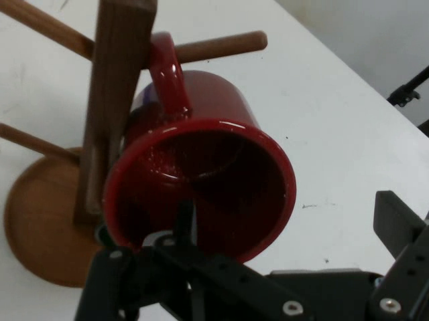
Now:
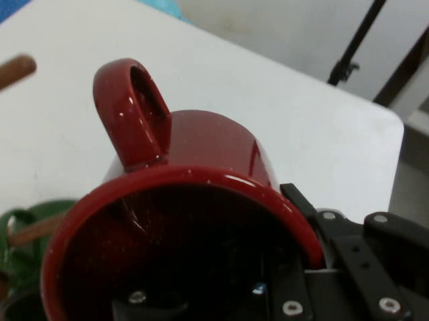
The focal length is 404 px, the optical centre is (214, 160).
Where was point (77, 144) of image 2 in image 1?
hidden
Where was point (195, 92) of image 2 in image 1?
[281, 79]
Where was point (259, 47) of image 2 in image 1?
[327, 46]
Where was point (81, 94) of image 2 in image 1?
hidden
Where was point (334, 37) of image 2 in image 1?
[403, 60]
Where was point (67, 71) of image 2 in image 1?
[173, 23]
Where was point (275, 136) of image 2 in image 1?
[344, 143]
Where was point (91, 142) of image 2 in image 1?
hidden
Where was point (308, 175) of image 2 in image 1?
[364, 188]
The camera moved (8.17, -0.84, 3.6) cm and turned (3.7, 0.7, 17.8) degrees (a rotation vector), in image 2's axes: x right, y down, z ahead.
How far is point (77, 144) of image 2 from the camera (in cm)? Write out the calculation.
Same point in image 1: hidden, so can't triangulate
Estimated depth ~ 47.4 cm
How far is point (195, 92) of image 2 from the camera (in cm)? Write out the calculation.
Same point in image 1: (281, 79)
Lens distortion: small
Corrected for the turn = (281, 79) rotated by (-3.7, -0.7, -17.8) degrees = (252, 90)
Parallax in x = 252 - 195 = 57 px
Pixels from centre = 252 - 214 = 38 px
Depth = (focal length * move right - pixels from centre * move ahead) / parallax = (404 * 8.17 - 38 * 3.6) / 57 = (3300.68 - 136.8) / 57 = 3163.88 / 57 = 55.5 cm
